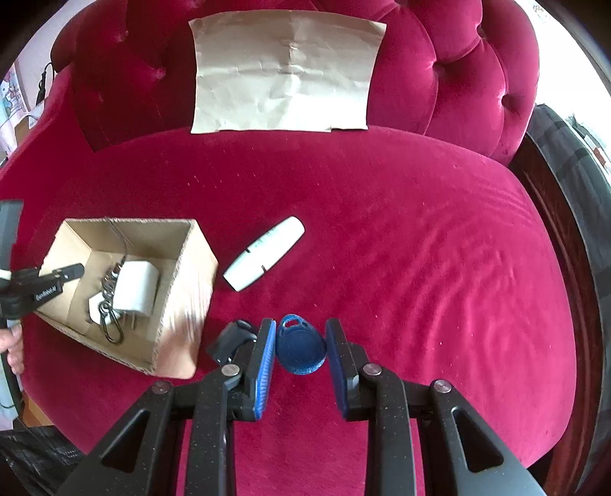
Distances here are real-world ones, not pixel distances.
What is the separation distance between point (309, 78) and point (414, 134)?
21.6cm

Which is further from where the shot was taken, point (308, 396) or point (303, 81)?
point (303, 81)

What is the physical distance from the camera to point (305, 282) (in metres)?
0.219

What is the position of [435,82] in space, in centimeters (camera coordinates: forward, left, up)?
(28.5, -24.8, 33.8)

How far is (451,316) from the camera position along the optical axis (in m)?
0.204

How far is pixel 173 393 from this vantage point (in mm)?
61

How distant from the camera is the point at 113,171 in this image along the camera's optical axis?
309 mm

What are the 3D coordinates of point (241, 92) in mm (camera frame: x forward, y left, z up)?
(320, 105, 298)

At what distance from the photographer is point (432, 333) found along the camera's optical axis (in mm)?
196

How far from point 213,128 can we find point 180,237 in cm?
27.1

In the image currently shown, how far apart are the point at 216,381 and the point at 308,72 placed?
43.2 cm

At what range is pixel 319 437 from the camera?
0.154 meters

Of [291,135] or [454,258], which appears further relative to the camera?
[291,135]

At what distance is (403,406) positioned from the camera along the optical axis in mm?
55

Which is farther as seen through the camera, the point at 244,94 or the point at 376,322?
the point at 244,94

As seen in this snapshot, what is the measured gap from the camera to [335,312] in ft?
0.676

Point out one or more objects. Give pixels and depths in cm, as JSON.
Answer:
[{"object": "blue teardrop key fob", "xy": [301, 348], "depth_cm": 11.4}, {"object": "keychain", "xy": [109, 305], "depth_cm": 16.7}, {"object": "open cardboard box", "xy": [183, 305], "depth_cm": 15.4}, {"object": "white charger", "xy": [136, 292], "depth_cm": 17.9}, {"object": "creased paper sheet", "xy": [285, 73], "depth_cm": 30.1}, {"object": "cushion", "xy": [420, 248], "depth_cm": 23.6}]

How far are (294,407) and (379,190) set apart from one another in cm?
25.5
